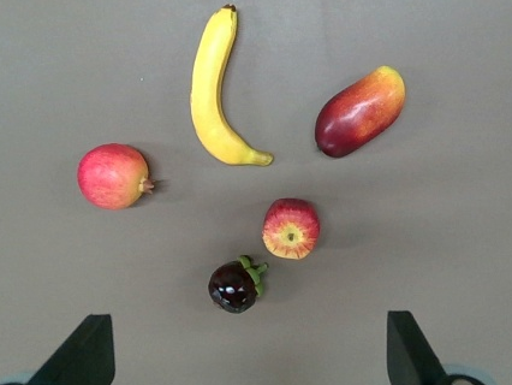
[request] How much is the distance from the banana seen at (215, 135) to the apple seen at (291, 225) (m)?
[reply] Approximately 0.135 m
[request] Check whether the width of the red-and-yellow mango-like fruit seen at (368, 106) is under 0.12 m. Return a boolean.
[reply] True
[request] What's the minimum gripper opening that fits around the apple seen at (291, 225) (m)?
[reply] Approximately 0.063 m
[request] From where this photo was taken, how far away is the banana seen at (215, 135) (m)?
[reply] Approximately 0.540 m
